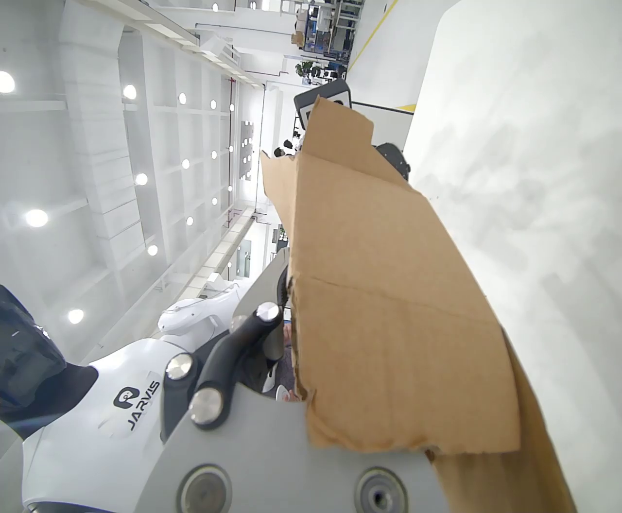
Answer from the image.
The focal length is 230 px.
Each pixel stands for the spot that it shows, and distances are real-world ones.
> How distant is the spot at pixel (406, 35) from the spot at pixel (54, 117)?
Just about 16 ft.
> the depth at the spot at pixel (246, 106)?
Roughly 24 ft from the viewpoint.
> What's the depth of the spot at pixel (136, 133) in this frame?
I'd estimate 15 ft.
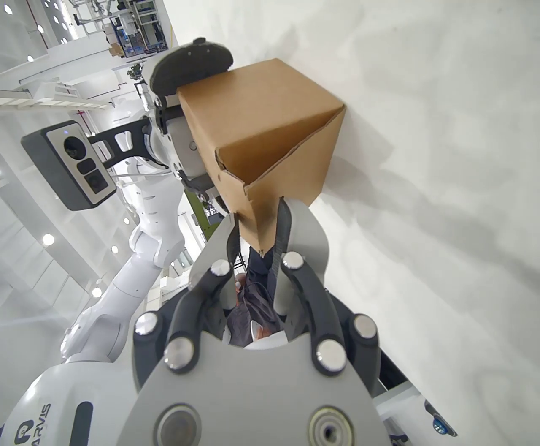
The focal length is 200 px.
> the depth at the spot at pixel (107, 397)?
Roughly 1 ft from the viewpoint.
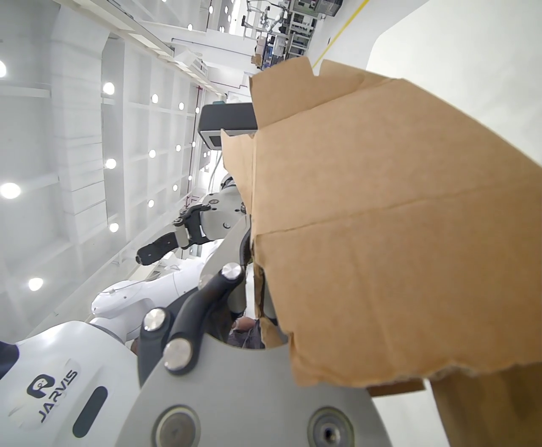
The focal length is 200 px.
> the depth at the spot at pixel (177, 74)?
Roughly 20 ft from the viewpoint.
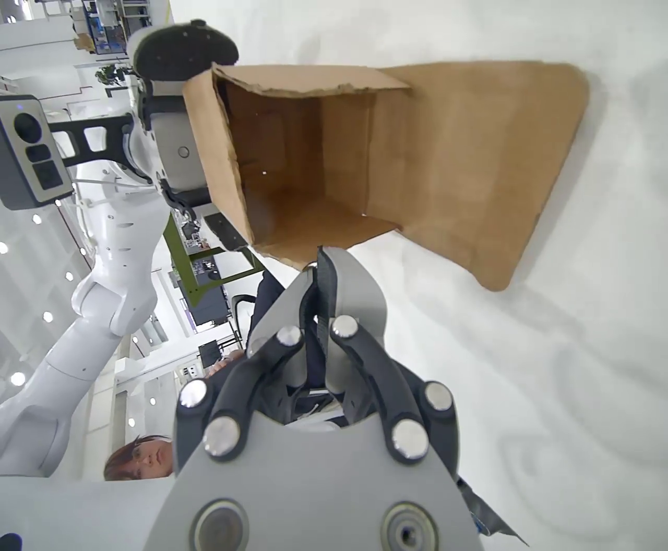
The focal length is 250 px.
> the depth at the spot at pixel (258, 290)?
Roughly 3 ft from the viewpoint.
